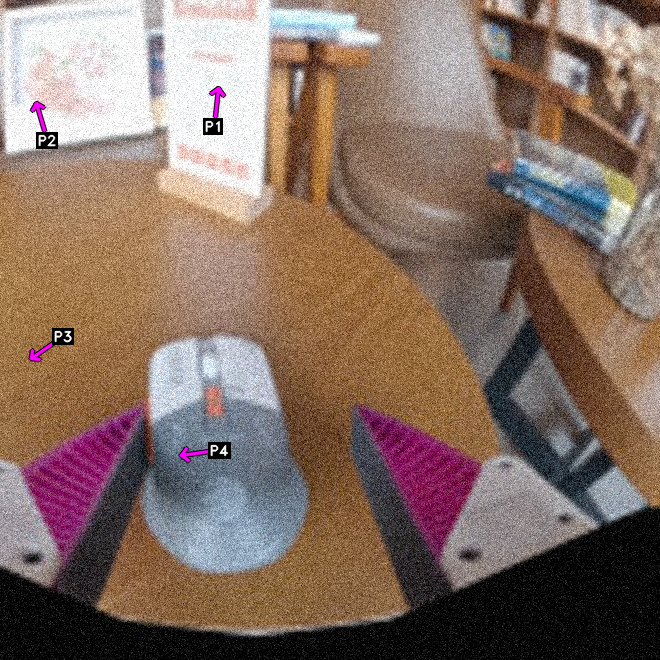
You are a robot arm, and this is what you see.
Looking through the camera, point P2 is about 53.1 cm away.
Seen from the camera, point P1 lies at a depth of 28.1 cm.
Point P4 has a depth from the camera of 13.2 cm.
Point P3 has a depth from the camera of 20.6 cm.
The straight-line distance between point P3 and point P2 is 62.4 cm.
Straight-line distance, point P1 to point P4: 27.6 cm.
